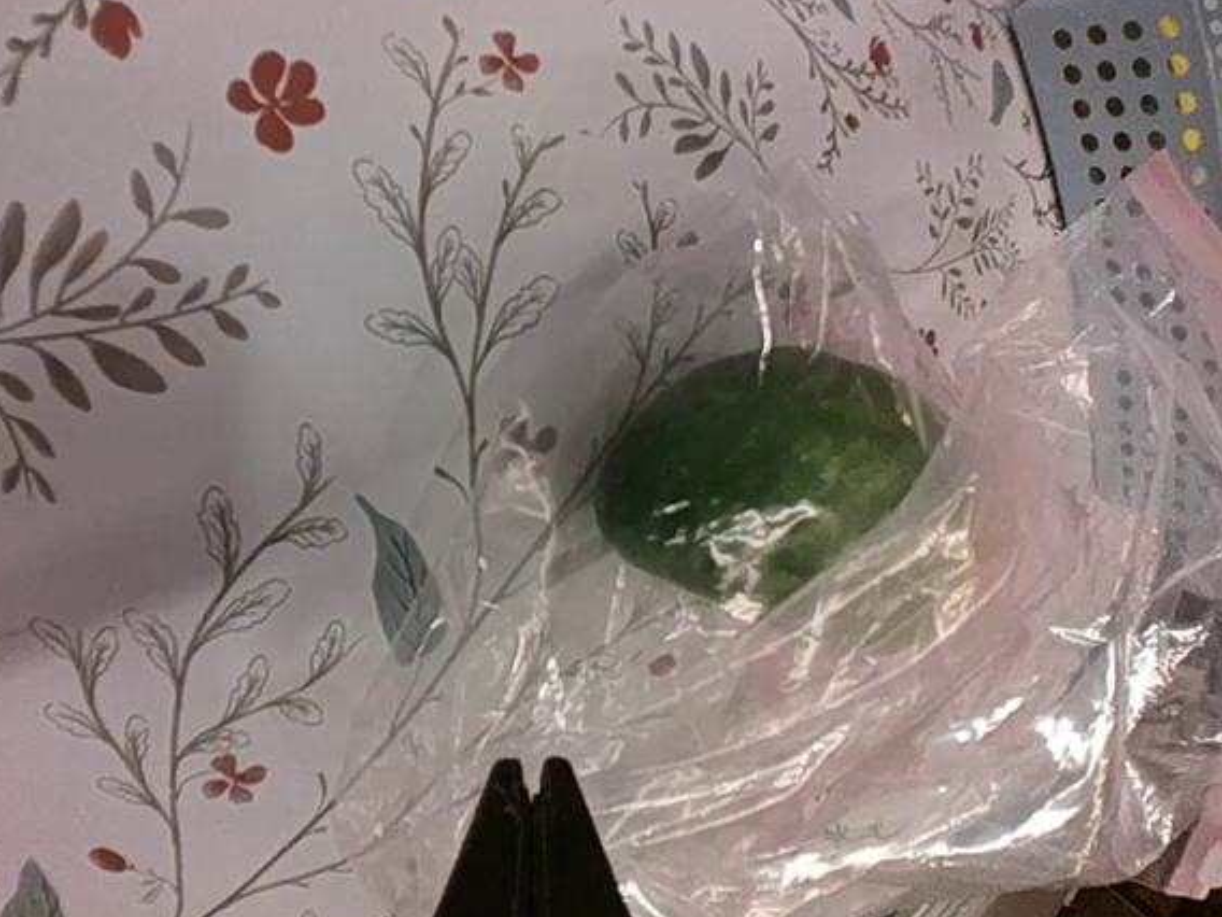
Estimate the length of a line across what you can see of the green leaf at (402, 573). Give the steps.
Physical size: about 1.1 cm
Endpoints: (373, 582), (429, 567)
Apparent size = sqrt((429 - 373)^2 + (582 - 567)^2) = 58 px
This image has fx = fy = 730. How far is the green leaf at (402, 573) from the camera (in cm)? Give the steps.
Distance = focal length * physical size / apparent size = 730 * 1.1 / 58 = 13.8 cm
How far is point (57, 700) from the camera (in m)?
0.104
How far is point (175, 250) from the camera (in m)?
0.107
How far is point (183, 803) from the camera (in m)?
0.116
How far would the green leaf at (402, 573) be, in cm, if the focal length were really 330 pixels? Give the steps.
Distance = focal length * physical size / apparent size = 330 * 1.1 / 58 = 6.3 cm
